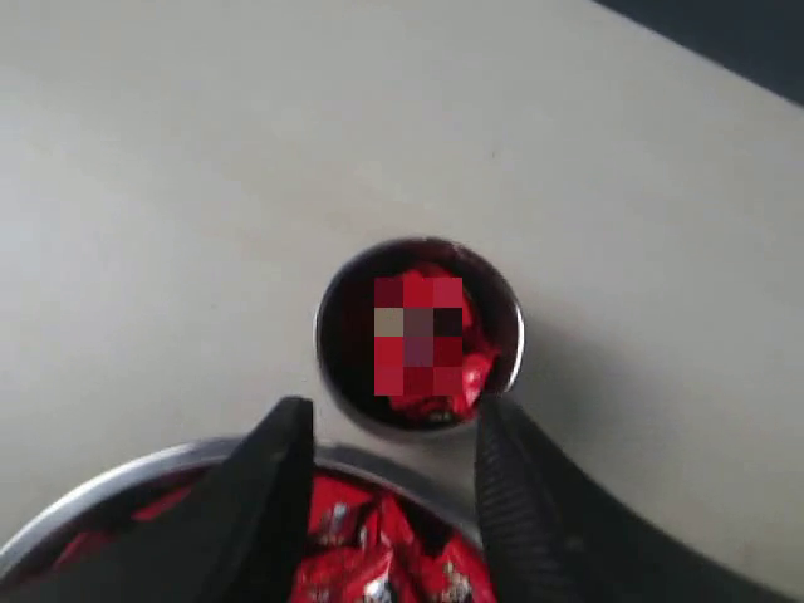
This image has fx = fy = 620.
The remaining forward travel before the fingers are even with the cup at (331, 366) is 0.07 m.
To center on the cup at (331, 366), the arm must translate left.
